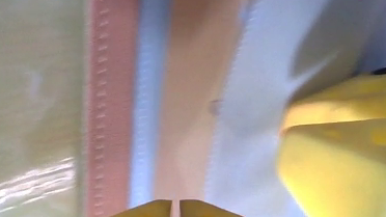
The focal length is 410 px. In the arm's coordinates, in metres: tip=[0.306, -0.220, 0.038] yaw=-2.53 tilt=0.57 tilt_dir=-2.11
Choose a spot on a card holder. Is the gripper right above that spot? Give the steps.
Card holder: at (110, 78)
Where the gripper would land: (131, 149)
Error right in the picture ≈ -0.006 m
Error up in the picture ≈ 0.023 m
Picture right, in the arm's axes = (cos(yaw), sin(yaw)) = (cos(-2.53), sin(-2.53)) = (-0.819, -0.574)
Picture up, in the arm's axes = (-sin(yaw), cos(yaw)) = (0.574, -0.819)
Move = error right * picture right + error up * picture up = -0.006 * (-0.819, -0.574) + 0.023 * (0.574, -0.819) = (0.018, -0.015) m
New position = tip + move = (0.306, -0.220) + (0.018, -0.015) = (0.324, -0.235) m
Distance to move = sqrt(0.018^2 + (-0.015)^2) = 0.023 m
Lined up (within 0.02 m)? 0.023 >= 0.02, so no
